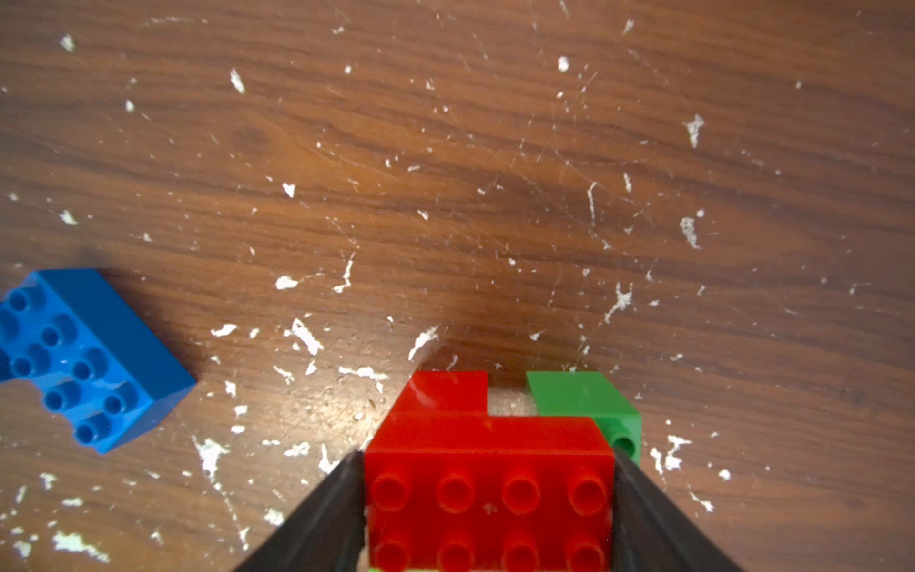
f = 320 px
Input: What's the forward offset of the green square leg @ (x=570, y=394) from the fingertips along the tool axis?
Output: 0.023 m in the pointing direction.
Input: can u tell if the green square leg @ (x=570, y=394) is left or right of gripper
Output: Right, as far as I can tell.
